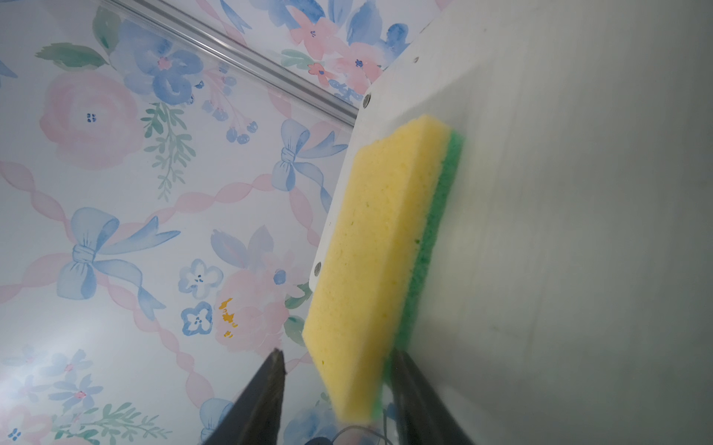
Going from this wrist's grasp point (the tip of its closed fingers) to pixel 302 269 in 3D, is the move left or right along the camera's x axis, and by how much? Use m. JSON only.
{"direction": "left", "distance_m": 0.077}

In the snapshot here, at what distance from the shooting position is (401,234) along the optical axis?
0.103 m

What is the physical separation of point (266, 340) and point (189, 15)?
592 millimetres

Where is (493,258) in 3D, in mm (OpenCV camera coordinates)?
(49, 11, 79)

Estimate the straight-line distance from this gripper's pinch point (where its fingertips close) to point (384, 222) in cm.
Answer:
5.7

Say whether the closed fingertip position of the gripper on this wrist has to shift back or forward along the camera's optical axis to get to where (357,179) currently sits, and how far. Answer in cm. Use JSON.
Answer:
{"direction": "forward", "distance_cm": 5.6}

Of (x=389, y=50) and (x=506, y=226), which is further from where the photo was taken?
(x=389, y=50)

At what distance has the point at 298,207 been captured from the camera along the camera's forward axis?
1.793ft

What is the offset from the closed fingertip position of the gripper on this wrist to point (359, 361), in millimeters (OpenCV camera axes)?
(10, 1, 5)

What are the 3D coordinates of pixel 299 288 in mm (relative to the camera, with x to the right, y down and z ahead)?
(-85, 135, 550)

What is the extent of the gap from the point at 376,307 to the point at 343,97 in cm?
50.5

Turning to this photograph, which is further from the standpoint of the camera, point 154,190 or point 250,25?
point 154,190

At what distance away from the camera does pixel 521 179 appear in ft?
0.254

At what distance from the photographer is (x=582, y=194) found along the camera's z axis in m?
0.062

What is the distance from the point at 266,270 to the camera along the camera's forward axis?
52.5 centimetres

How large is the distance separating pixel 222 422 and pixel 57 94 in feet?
1.964

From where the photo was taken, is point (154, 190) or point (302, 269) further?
point (302, 269)

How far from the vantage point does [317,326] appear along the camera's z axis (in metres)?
0.140

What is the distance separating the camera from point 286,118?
0.531 metres

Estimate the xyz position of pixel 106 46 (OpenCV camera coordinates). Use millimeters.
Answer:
(-395, -285, 427)

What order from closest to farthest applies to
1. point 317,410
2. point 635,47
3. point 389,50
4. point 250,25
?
point 635,47
point 389,50
point 250,25
point 317,410

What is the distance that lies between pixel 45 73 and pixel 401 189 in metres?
0.614

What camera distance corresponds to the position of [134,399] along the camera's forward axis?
0.455 meters

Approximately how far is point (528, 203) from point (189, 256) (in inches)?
20.74

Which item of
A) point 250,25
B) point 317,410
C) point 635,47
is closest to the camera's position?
point 635,47

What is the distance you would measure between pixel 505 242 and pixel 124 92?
59.8cm

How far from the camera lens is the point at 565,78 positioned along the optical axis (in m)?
0.074
